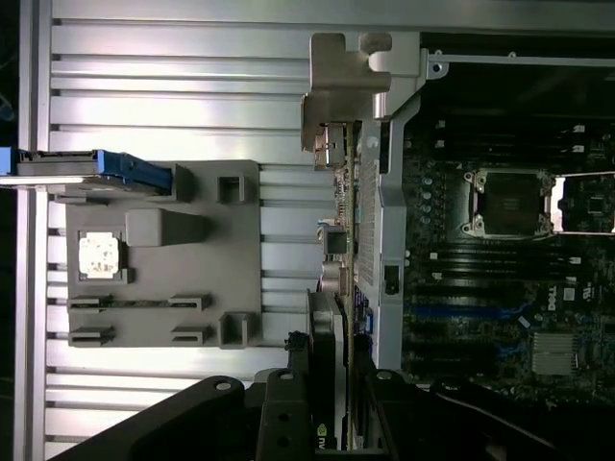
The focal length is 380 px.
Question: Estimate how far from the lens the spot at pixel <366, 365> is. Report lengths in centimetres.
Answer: about 12.2 cm

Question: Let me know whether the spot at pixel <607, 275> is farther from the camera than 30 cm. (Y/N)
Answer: Y

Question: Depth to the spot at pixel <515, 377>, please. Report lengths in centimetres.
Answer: about 40.7 cm

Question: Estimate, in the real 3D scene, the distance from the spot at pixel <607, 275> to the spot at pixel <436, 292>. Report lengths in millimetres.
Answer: about 186 mm

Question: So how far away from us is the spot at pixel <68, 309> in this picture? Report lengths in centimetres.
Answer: about 40.0 cm

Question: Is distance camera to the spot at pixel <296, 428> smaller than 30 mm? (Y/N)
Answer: N

